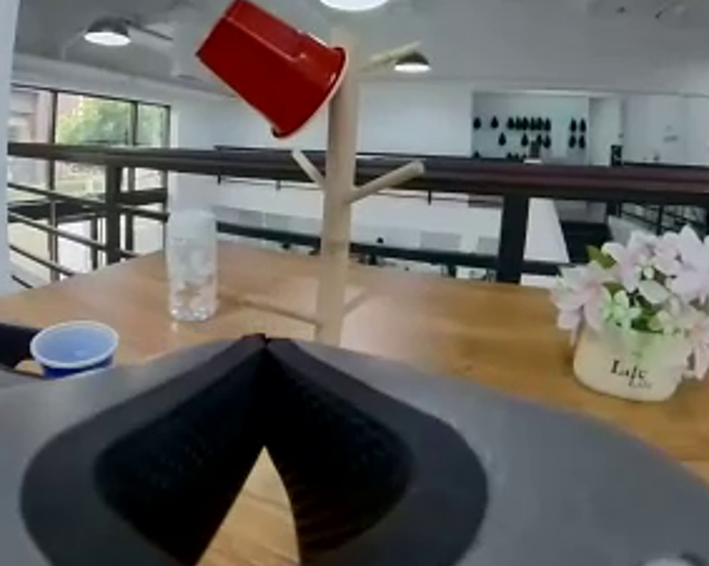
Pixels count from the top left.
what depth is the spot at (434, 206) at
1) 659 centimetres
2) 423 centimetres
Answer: 1
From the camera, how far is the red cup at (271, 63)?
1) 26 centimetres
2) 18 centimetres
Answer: 2
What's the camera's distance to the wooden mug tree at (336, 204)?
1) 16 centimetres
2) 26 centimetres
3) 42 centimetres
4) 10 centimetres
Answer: 2
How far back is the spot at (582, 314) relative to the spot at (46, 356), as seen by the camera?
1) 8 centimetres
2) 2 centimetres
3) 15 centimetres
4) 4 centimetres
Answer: 3
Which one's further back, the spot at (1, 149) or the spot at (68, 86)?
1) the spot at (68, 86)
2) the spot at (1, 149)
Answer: 1
